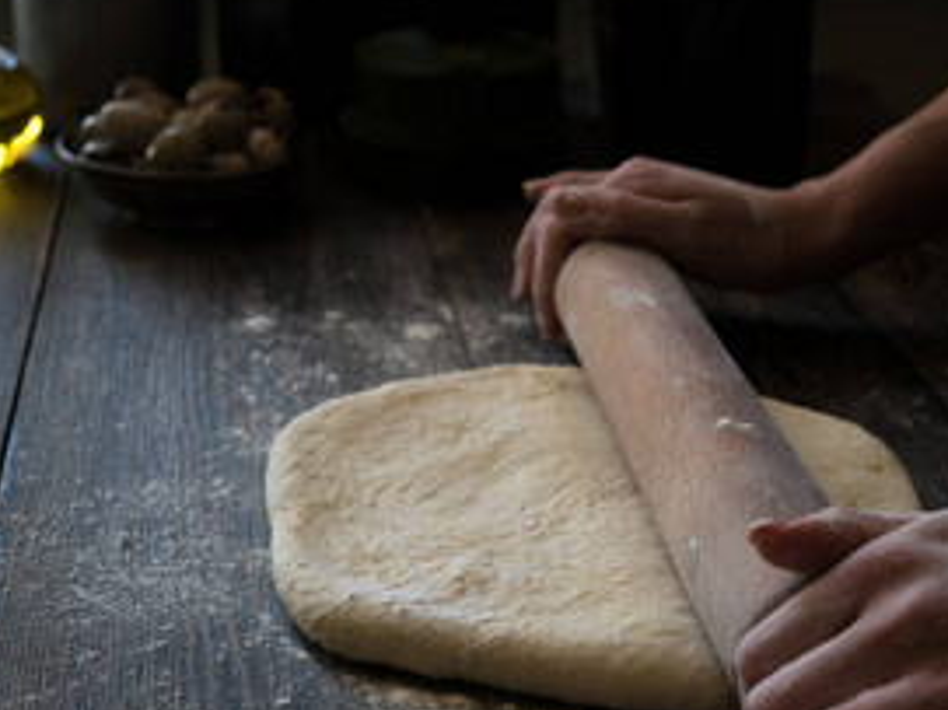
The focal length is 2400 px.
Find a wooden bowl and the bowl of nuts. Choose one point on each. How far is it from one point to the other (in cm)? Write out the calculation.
Wooden bowl: at (180, 190), depth ≈ 133.5 cm
Bowl of nuts: at (183, 148), depth ≈ 133.4 cm
Offset in the image plane ≈ 2.3 cm
Depth offset = 133.5 - 133.4 = 0.1 cm
Straight-line distance = sqrt(offset in the image plane^2 + depth offset^2) = sqrt(2.3^2 + 0.1^2) = 2.3 cm
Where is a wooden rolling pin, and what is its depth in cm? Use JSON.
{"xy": [718, 508], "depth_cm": 96.4}
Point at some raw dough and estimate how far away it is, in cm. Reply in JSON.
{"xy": [512, 536], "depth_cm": 103.0}
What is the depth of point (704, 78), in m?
1.366
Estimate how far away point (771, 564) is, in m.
0.907
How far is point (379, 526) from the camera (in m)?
1.038
